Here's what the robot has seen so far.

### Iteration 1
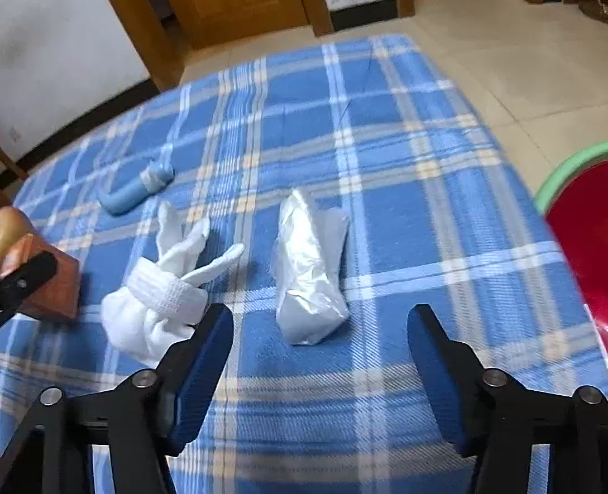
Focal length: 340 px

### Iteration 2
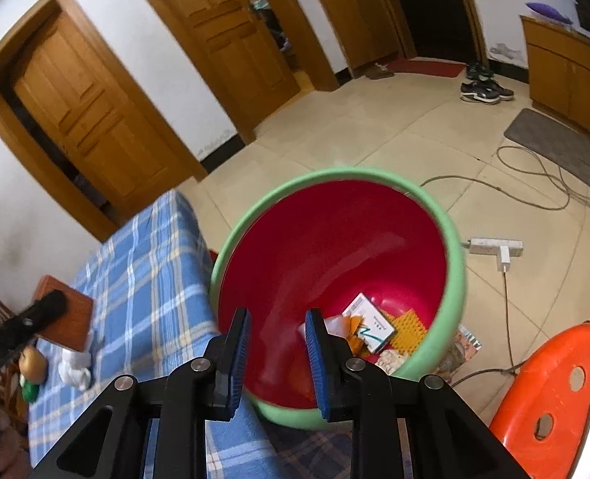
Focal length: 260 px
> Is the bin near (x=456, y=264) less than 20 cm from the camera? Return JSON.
{"value": true}
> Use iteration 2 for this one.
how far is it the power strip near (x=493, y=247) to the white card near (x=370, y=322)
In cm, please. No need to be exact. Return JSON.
{"value_cm": 53}
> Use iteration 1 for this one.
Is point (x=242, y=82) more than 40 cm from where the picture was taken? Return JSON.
{"value": false}
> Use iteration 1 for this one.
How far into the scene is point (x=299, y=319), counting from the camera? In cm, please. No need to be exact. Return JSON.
{"value_cm": 14}
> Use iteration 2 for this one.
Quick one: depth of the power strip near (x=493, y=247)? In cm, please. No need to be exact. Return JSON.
{"value_cm": 59}
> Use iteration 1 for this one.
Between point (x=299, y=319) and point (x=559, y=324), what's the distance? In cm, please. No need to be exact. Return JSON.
{"value_cm": 12}
